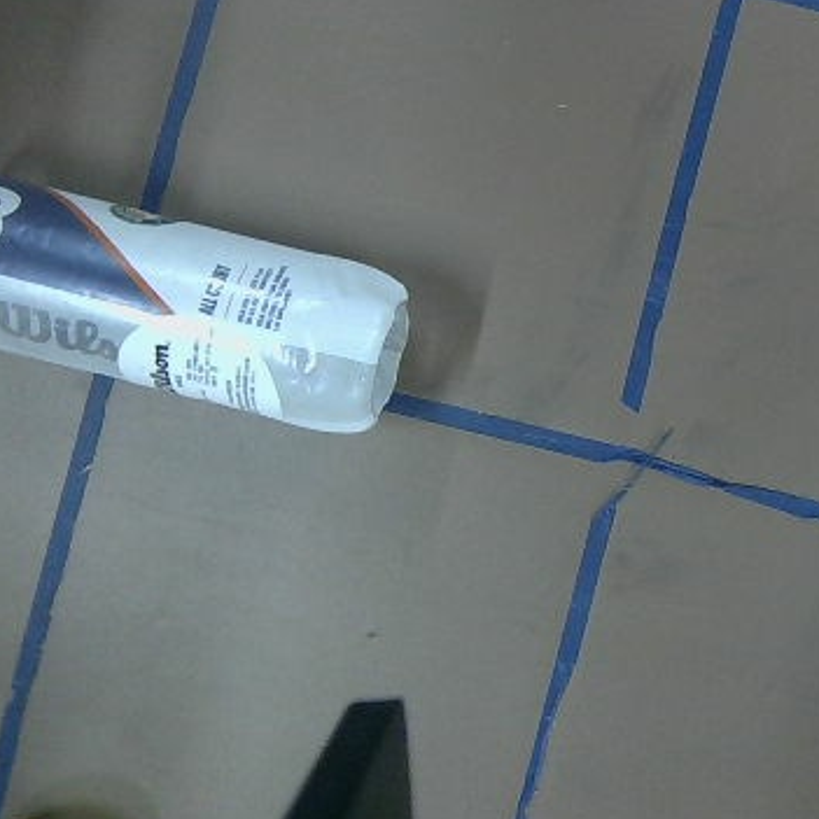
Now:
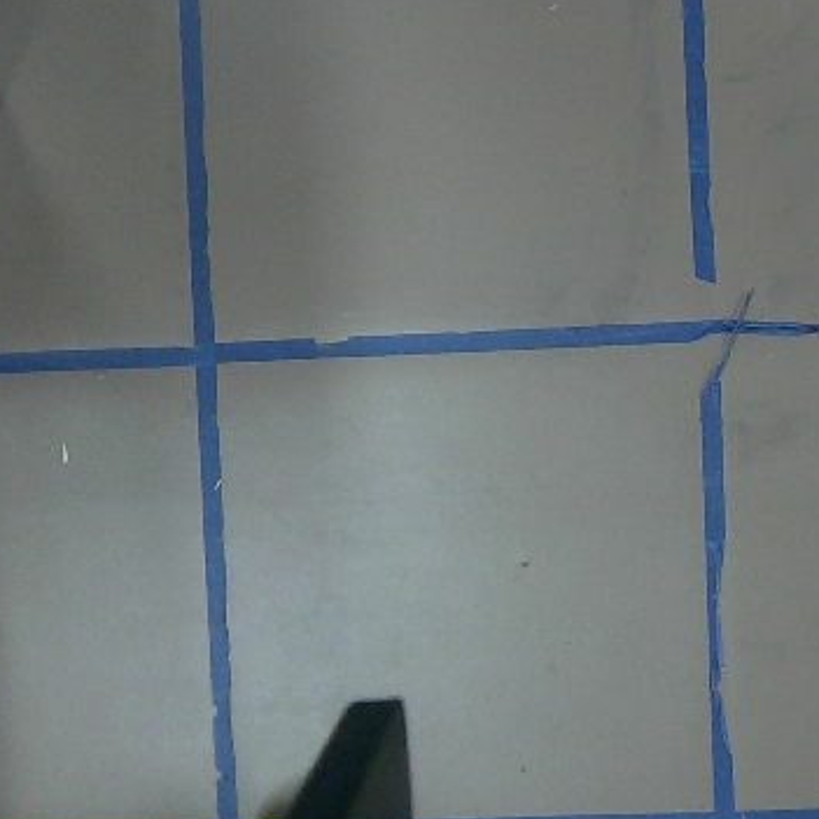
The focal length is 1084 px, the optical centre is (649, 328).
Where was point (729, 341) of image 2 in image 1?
[635, 472]
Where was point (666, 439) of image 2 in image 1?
[546, 550]
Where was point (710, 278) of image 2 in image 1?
[634, 406]
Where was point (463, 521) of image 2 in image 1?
[322, 574]
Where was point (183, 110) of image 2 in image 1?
[170, 92]
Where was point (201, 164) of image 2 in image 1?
[172, 149]
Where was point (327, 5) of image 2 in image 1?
[345, 36]
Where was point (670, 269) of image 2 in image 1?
[600, 387]
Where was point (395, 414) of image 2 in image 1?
[288, 449]
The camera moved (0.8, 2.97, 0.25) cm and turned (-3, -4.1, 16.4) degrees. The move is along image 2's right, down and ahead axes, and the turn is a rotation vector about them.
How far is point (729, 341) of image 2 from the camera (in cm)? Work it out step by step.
In image 1: (635, 472)
Lens distortion: small
With the camera's turn undone = (635, 472) rotated by (3, 4.1, -16.4) degrees = (745, 403)
Disparity in y = 403 - 341 = 62 px
Pixels from centre = 403 - 328 = 75 px
Depth = (focal length * move down - pixels from centre * move ahead) / disparity = (1084 * 2.97 - 75 * 0.25) / 62 = (3219.48 - 18.75) / 62 = 3200.73 / 62 = 51.6 cm
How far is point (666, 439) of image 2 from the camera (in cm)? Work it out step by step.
In image 1: (546, 550)
Lens distortion: small
With the camera's turn undone = (546, 550) rotated by (3, 4.1, -16.4) degrees = (681, 501)
Disparity in y = 501 - 439 = 62 px
Pixels from centre = 501 - 328 = 173 px
Depth = (focal length * move down - pixels from centre * move ahead) / disparity = (1084 * 2.97 - 173 * 0.25) / 62 = (3219.48 - 43.25) / 62 = 3176.23 / 62 = 51.2 cm
